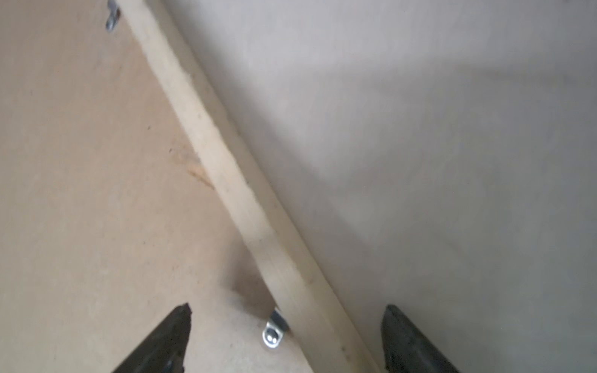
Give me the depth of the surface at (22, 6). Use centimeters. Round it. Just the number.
19
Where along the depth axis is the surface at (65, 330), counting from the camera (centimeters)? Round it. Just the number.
16
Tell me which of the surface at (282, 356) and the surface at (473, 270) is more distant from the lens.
surface at (282, 356)
